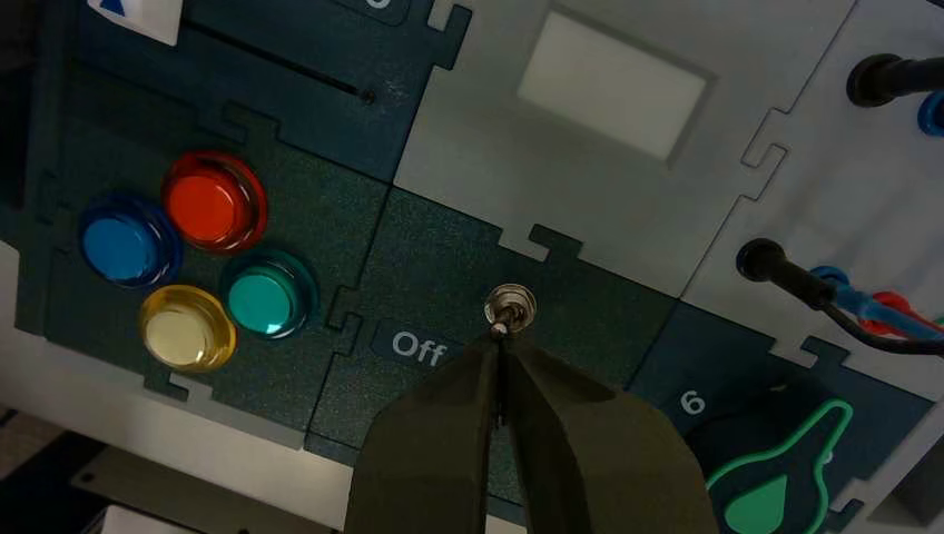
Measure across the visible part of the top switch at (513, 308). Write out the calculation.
Actual span ≈ 1.6 cm
Edge pixels: (483, 308), (536, 308)
Span in the image = 536 − 483 = 53 px
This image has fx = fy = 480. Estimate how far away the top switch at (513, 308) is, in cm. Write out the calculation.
Distance from the camera = focal length × actual span ÷ span in the image = 480 × 1.6 ÷ 53 = 14.5 cm
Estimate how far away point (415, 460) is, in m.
0.071
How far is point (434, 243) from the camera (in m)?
0.145
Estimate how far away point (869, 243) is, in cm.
14.2
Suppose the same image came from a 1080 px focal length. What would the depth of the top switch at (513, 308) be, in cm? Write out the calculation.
Distance from the camera = focal length × actual span ÷ span in the image = 1080 × 1.6 ÷ 53 = 32.6 cm
